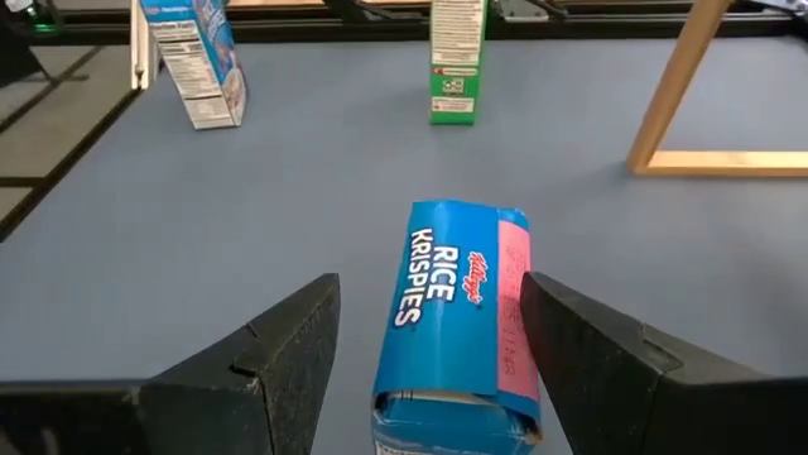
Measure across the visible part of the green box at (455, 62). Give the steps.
True size ~ 3.9 cm
Endpoints: (431, 62), (480, 62)
Size in the image = 480 - 431 = 49 px
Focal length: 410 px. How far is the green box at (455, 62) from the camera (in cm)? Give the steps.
Depth = focal length * true size / size in the image = 410 * 3.9 / 49 = 32.6 cm
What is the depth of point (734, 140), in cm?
34.0
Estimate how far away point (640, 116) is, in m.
0.370
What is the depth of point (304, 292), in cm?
9.1
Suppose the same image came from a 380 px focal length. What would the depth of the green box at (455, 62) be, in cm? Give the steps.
Depth = focal length * true size / size in the image = 380 * 3.9 / 49 = 30.2 cm
